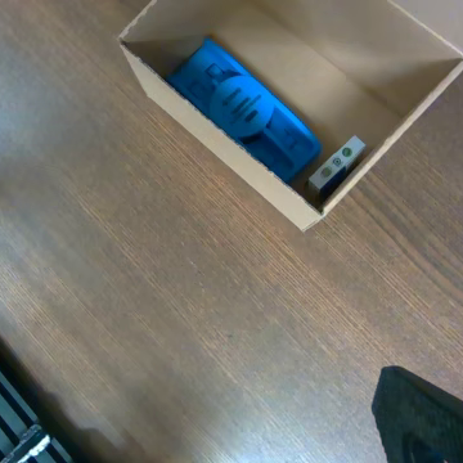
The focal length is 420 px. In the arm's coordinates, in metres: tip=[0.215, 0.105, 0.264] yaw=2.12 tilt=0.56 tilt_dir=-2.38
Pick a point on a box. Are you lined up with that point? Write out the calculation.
Box: pixel (356, 59)
Where the gripper would land: (220, 306)
Error right in the picture ~ 0.115 m
Error up in the picture ~ 0.205 m
Picture right, in the arm's axes = (cos(yaw), sin(yaw)) = (cos(2.12), sin(2.12)) = (-0.522, 0.853)
Picture up, in the arm's axes = (-sin(yaw), cos(yaw)) = (-0.853, -0.522)
Move = error right * picture right + error up * picture up = 0.115 * (-0.522, 0.853) + 0.205 * (-0.853, -0.522) = (-0.235, -0.009) m
Target = tip + move = (0.215, 0.105) + (-0.235, -0.009) = (-0.020, 0.096) m
Length of the move = sqrt((-0.235)**2 + (-0.009)**2) = 0.235 m
Lined up (within 0.02 m)? 0.235 >= 0.02, so no
